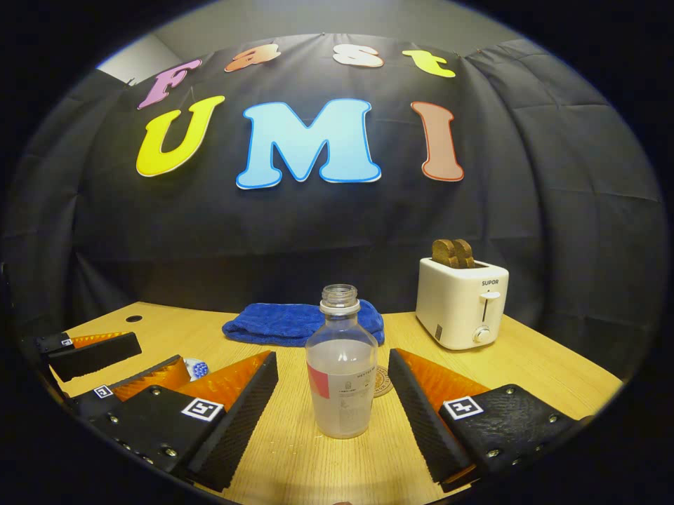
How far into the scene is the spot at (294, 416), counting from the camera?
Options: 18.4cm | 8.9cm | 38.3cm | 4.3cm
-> 18.4cm
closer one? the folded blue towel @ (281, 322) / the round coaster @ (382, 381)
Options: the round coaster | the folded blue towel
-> the round coaster
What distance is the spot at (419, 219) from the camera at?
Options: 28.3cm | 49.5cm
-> 49.5cm
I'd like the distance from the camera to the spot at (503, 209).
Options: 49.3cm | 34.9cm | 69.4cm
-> 49.3cm
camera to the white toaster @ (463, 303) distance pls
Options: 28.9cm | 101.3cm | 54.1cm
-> 28.9cm
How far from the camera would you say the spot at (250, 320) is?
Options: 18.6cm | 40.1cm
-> 40.1cm
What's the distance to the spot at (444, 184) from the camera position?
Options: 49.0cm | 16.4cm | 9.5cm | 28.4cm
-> 49.0cm
